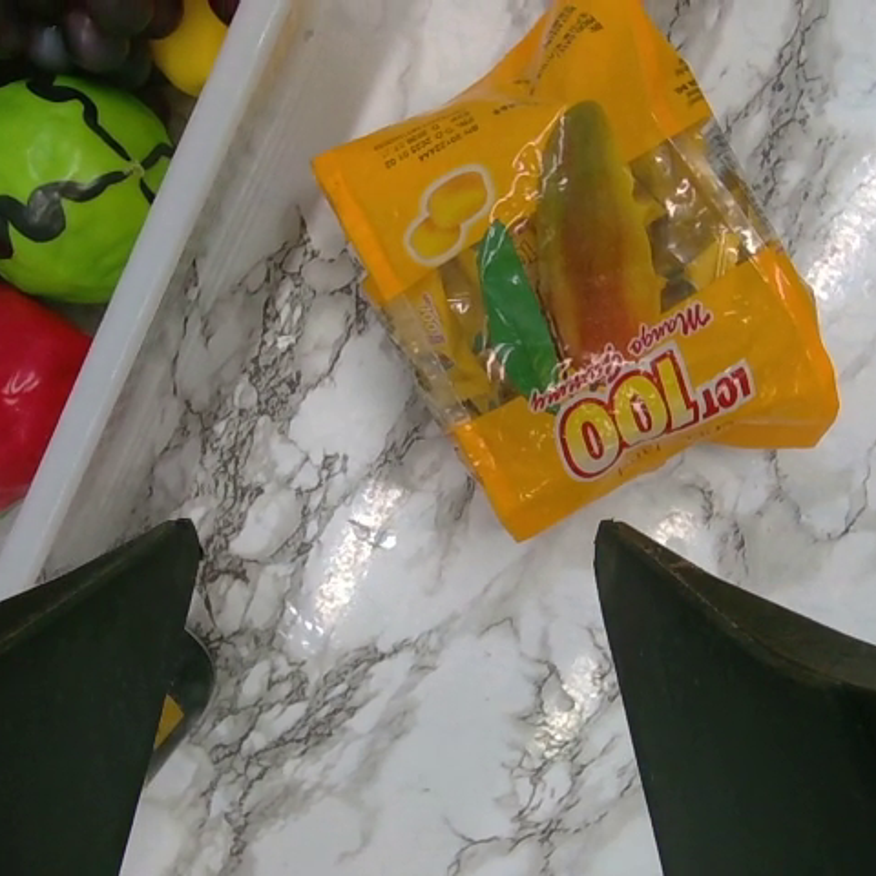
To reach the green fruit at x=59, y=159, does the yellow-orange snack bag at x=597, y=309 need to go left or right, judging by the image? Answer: left
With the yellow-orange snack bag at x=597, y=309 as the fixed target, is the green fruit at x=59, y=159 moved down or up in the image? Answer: down
